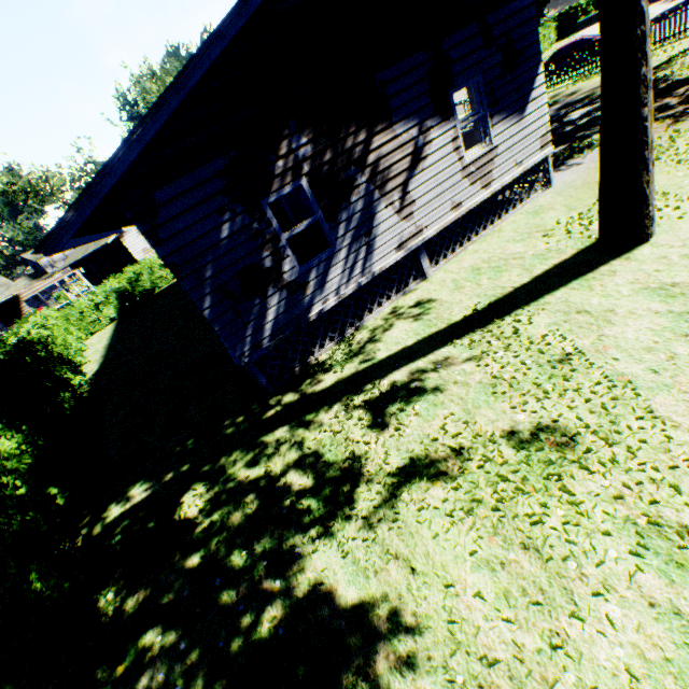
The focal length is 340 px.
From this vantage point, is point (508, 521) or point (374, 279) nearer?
point (508, 521)

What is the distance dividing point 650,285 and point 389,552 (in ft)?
18.8

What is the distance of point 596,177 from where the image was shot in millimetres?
9375

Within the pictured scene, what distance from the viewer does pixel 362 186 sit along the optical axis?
24.3 feet

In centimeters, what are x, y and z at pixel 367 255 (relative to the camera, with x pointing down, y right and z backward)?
(-205, 54, -796)

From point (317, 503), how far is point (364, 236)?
557 centimetres

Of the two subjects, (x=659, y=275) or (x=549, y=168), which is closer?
(x=659, y=275)

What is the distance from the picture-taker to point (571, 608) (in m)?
3.03

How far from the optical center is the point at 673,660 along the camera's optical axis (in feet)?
8.45

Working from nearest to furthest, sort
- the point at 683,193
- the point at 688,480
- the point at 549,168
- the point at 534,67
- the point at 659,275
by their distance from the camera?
the point at 688,480 < the point at 659,275 < the point at 683,193 < the point at 534,67 < the point at 549,168

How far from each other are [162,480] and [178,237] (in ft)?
16.0

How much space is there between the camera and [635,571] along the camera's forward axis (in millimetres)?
3021

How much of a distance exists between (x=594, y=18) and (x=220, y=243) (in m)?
69.7

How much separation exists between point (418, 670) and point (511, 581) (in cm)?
118

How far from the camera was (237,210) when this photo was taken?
6414mm

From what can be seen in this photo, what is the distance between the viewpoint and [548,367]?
514 cm

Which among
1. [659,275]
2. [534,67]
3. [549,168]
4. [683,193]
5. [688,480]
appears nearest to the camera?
[688,480]

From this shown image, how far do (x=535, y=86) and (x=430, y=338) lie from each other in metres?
7.38

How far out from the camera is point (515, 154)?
29.9 ft

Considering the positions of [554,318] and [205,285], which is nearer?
[554,318]

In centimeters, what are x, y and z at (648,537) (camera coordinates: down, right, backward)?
(178, 280, -317)

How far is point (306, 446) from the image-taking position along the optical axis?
19.9 ft

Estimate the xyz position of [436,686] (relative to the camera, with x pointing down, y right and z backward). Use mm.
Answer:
(2986, 804, -3010)
